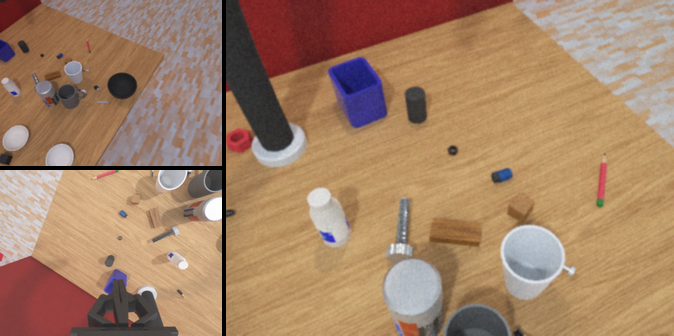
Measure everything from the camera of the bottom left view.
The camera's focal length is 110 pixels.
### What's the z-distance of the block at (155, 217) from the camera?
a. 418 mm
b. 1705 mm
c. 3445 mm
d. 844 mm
a.

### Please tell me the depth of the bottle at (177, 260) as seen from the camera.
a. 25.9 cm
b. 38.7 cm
b.

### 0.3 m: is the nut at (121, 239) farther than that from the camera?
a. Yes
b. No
a.

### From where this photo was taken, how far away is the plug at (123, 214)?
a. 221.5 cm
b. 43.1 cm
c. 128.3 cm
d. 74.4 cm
b.

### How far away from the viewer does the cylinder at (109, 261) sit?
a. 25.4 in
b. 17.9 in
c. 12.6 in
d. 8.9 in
b.

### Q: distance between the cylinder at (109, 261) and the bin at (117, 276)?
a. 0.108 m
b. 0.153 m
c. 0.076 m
c.

